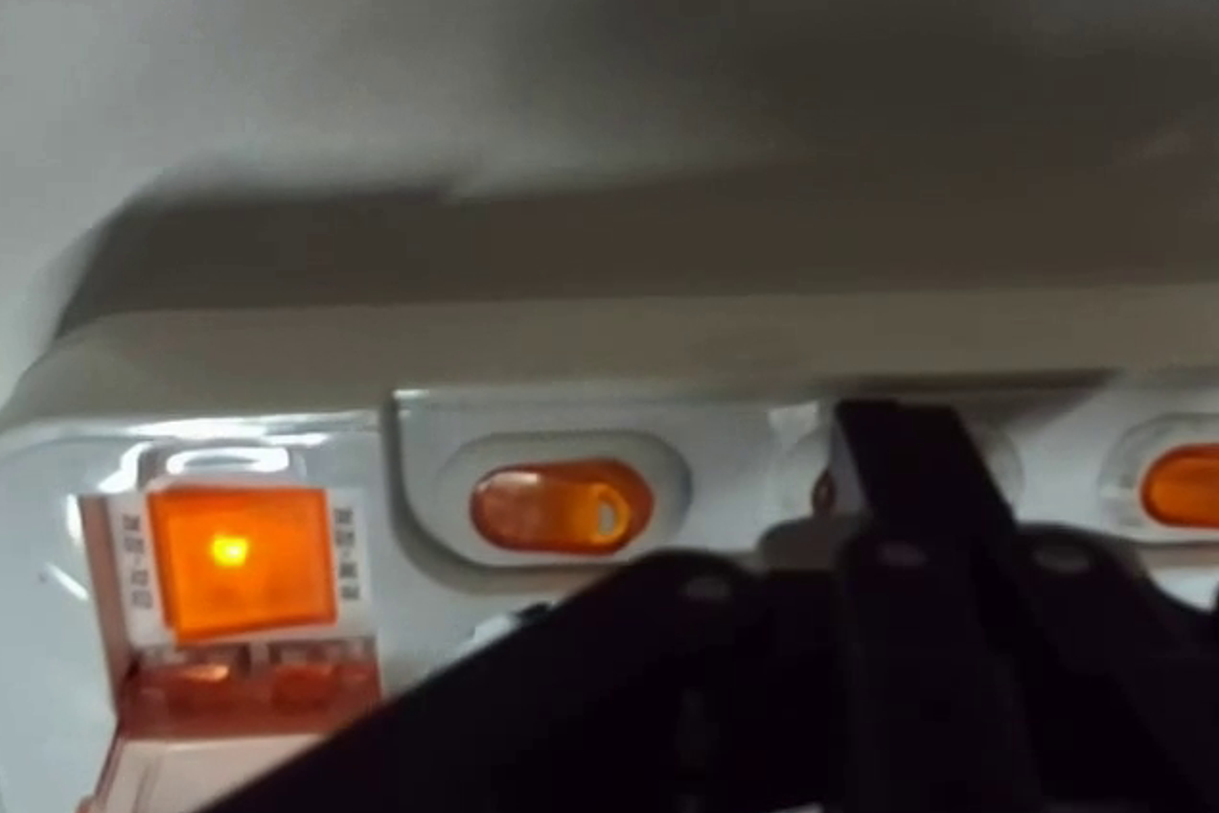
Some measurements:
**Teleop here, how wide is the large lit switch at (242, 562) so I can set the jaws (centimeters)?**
Somewhere near 2.1cm.

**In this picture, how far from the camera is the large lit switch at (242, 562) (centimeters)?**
16.6cm or so.

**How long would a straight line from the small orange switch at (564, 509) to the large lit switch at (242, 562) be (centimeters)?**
About 3.8cm, straight-line.

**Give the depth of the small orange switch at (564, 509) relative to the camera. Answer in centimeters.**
16.6cm.

